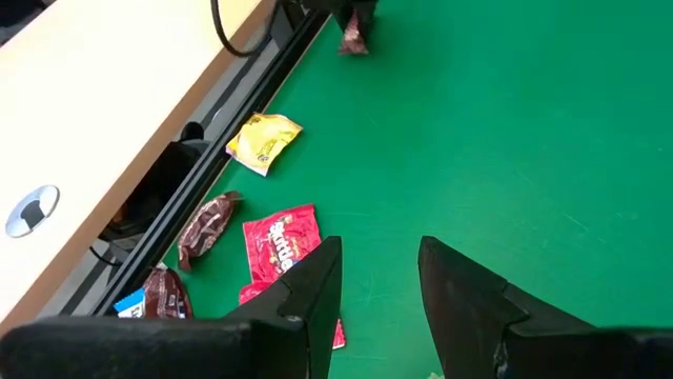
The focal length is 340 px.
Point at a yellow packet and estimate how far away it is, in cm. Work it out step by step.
Location: (267, 133)
Endpoints: (242, 164), (280, 116)
Size in pixels = √((280 - 242)² + (164 - 116)²) = 61 px
True size ≈ 7.1 cm
Depth = focal length · true size / size in pixels = 340 · 7.1 / 61 = 39.6 cm
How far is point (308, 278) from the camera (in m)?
0.074
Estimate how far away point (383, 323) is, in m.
0.258
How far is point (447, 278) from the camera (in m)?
0.077
